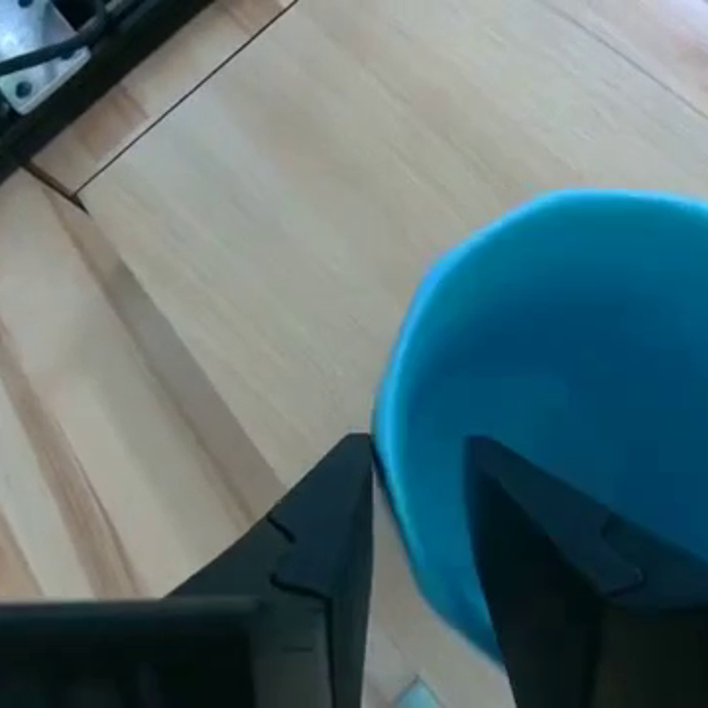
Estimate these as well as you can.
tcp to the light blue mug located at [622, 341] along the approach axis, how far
3.6 cm

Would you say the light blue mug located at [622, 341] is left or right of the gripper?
Right

